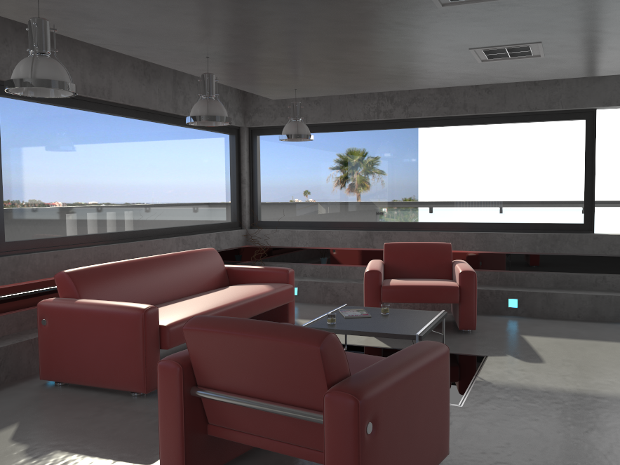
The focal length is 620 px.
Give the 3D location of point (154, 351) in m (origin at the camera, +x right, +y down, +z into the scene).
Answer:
(-1.14, 0.87, 4.59)

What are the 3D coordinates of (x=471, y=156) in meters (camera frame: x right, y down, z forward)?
(2.10, -0.98, 8.02)

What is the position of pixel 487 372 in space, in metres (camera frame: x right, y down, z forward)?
(1.46, 1.15, 5.07)

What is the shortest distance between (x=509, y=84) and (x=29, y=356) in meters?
6.05

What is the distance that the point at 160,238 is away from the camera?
7.38 m

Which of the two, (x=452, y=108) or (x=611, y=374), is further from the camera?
(x=452, y=108)

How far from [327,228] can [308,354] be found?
6186mm

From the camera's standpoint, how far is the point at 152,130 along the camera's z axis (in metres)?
7.37

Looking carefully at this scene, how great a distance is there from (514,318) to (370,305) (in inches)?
73.2

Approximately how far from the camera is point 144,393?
4.64 meters

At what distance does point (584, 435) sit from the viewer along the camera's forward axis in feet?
12.2

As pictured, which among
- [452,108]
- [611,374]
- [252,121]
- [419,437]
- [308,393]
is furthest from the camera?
[252,121]

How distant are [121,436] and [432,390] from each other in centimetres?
197

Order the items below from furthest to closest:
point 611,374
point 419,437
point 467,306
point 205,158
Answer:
point 205,158, point 467,306, point 611,374, point 419,437

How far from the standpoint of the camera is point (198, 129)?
8.25m

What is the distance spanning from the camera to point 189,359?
122 inches

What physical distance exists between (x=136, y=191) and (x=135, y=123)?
0.77 metres

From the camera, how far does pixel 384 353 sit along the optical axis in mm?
5735

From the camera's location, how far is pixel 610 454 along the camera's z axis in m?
3.43

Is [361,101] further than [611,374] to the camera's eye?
Yes

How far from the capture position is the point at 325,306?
8135mm

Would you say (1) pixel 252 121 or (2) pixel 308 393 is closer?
(2) pixel 308 393

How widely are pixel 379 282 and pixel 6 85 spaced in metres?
4.11
